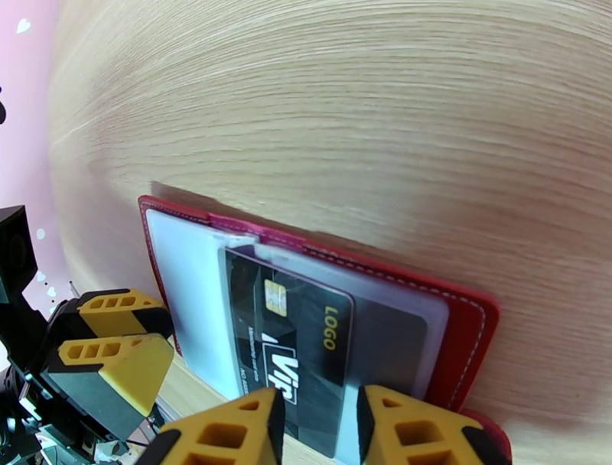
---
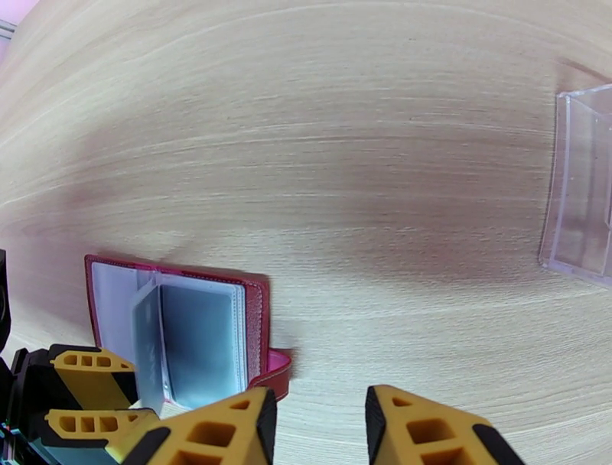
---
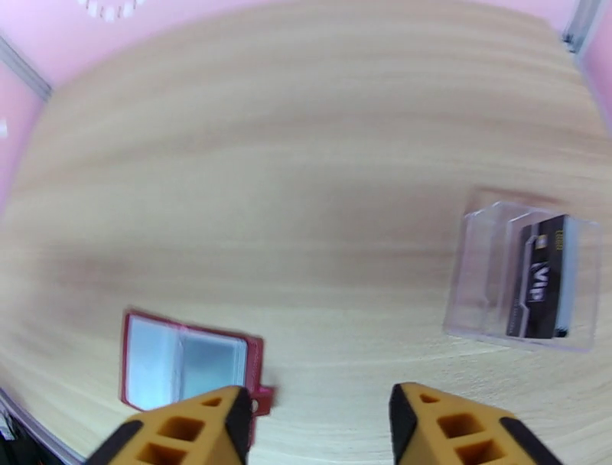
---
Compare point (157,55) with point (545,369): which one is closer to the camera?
point (545,369)
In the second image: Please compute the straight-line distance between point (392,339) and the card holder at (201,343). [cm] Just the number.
11.0
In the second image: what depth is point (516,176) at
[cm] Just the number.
14.4
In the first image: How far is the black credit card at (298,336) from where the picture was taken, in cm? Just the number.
9.9
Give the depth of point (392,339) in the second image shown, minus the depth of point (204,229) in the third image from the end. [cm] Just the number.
5.0
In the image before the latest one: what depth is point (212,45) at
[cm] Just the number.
17.6
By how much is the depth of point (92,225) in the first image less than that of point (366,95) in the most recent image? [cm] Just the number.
6.7
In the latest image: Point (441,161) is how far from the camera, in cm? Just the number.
28.2
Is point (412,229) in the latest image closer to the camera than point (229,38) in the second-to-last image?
No
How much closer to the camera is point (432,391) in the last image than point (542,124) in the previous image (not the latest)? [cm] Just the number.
5.7
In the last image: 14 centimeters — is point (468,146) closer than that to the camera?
No
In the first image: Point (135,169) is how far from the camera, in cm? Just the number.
15.4
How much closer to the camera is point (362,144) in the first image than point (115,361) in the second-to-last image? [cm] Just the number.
7.6
